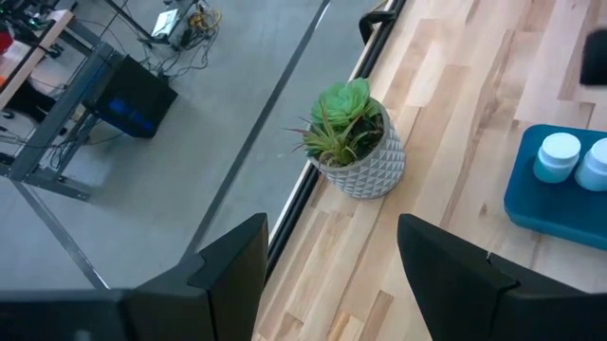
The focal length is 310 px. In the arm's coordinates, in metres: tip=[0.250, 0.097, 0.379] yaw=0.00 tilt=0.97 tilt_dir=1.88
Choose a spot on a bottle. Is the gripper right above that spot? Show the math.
Bottle: at (557, 157)
Going straight down, the gripper lands at: (432, 327)
Error right in the picture ≈ 0.184 m
Error up in the picture ≈ 0.166 m
Picture right, in the arm's axes = (cos(yaw), sin(yaw)) = (cos(0.00), sin(0.00)) = (1.000, 0.000)
Picture up, in the arm's axes = (-sin(yaw), cos(yaw)) = (0.000, 1.000)
Move = error right · picture right + error up · picture up = 0.184 · (1.000, 0.000) + 0.166 · (0.000, 1.000) = (0.184, 0.166) m
New position = tip + move = (0.250, 0.097) + (0.184, 0.166) = (0.434, 0.263) m
Distance to move = √(0.184² + 0.166²) = 0.248 m
Lined up (within 0.02 m)? 0.248 ≥ 0.02, so no
